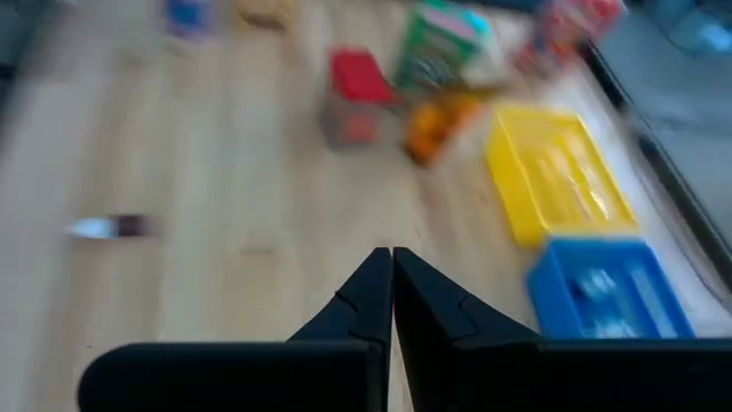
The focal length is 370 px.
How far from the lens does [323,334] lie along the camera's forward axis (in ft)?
0.20

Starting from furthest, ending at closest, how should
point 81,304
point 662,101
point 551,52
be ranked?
point 662,101 > point 551,52 > point 81,304

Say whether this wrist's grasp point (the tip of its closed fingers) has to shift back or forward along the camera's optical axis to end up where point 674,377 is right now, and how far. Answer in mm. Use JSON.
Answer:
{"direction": "back", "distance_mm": 74}

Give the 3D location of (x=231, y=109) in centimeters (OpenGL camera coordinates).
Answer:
(-13.7, 9.8, -38.4)

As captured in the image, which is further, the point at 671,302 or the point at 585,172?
the point at 585,172

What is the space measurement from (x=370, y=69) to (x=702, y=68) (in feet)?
10.50

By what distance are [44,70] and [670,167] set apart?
72.3 centimetres

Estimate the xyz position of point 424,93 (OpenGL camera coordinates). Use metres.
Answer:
(0.065, 0.119, -0.399)

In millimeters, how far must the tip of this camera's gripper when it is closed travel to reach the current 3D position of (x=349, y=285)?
32

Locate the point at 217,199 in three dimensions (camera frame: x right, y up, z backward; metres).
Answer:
(-0.130, 0.004, -0.330)

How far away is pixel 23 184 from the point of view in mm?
296

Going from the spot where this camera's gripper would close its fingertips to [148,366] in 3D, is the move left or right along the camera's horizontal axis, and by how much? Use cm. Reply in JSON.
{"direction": "left", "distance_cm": 3.1}

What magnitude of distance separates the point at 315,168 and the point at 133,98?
19.1 cm

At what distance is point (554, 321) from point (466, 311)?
0.973 ft

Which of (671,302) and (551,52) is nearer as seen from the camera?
(671,302)

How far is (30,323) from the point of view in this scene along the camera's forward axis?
0.824ft

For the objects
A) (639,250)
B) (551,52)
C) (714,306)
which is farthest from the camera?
(551,52)

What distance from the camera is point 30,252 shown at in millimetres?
273

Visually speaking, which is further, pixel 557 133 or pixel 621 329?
pixel 557 133

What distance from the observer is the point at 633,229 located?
35.2cm

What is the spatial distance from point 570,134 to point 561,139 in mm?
12

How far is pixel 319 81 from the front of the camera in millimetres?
435

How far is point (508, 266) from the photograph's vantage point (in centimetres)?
36.5

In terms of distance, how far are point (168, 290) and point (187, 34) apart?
272 millimetres

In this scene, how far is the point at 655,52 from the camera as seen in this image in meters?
2.44

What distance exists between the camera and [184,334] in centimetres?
27.0

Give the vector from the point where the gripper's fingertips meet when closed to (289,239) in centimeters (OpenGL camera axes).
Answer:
(-7.5, -1.2, -21.8)
